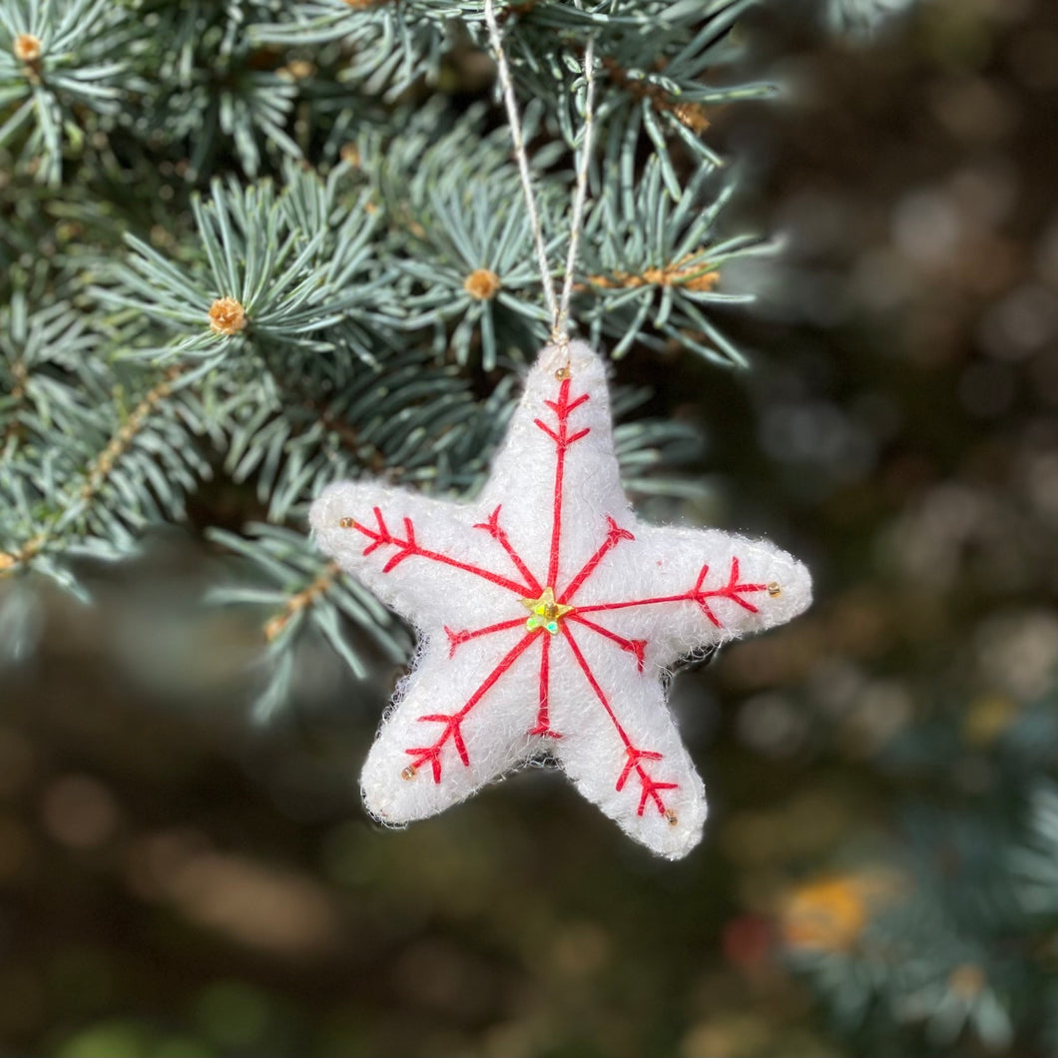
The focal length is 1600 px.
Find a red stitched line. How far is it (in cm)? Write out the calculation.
Pixel: (561, 463)
Edge pixels: (552, 584), (565, 379)
Span in pixels = sqrt((565 - 552)^2 + (584 - 379)^2) = 205 px
Physical span ≈ 3.7 cm
Depth = focal length * physical span / span in pixels = 1600 * 3.7 / 205 = 28.9 cm
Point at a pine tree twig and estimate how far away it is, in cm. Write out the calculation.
Pixel: (125, 436)
Edge pixels: (80, 497), (176, 367)
Span in pixels = sqrt((176 - 80)^2 + (497 - 367)^2) = 162 px
Physical span ≈ 3.1 cm
Depth = focal length * physical span / span in pixels = 1600 * 3.1 / 162 = 30.6 cm
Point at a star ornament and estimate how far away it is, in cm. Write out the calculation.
Pixel: (547, 617)
Edge pixels: (543, 350), (653, 849)
Span in pixels = sqrt((653 - 543)^2 + (849 - 350)^2) = 511 px
Physical span ≈ 9.4 cm
Depth = focal length * physical span / span in pixels = 1600 * 9.4 / 511 = 29.4 cm
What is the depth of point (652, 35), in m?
0.296
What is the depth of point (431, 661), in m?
0.297
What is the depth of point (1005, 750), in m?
0.459
